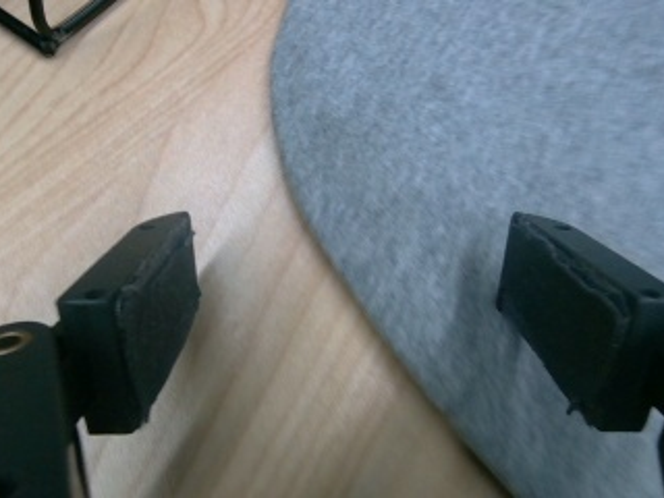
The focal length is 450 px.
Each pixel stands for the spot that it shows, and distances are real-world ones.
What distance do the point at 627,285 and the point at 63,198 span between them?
119 mm

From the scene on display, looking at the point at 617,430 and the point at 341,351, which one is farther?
the point at 341,351

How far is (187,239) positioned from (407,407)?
2.34 inches

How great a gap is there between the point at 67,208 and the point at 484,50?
0.386 feet

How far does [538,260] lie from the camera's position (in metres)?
0.084

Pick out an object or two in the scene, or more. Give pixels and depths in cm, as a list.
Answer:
- rack [44,23]: 12.1 cm
- beanie [544,156]: 12.2 cm

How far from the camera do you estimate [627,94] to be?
135 mm

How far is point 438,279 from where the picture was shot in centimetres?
11.0

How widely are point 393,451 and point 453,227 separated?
0.169 feet

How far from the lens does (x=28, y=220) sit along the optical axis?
10.6 cm

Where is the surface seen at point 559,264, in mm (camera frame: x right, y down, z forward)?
(39, 3, 78)

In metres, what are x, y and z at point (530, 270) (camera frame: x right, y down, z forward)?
(0.037, 0.004, 0.086)

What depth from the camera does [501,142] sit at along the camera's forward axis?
11.2 cm

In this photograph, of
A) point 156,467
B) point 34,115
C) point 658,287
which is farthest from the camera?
point 34,115

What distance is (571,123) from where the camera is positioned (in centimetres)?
12.7

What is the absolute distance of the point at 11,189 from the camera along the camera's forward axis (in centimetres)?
10.8

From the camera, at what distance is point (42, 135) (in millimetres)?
114

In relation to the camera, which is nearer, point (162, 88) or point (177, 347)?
point (177, 347)
